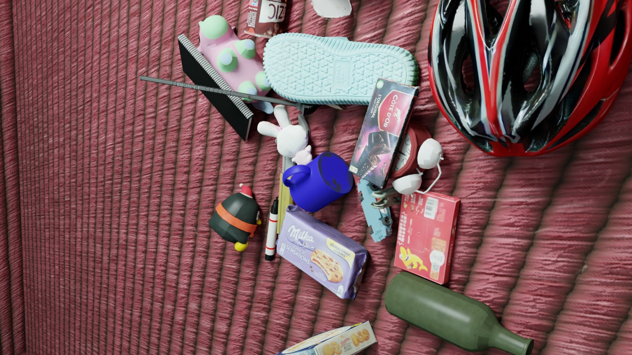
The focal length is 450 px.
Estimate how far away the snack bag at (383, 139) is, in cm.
67.0
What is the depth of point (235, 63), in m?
0.842
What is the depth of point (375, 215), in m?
0.734
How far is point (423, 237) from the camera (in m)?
0.686
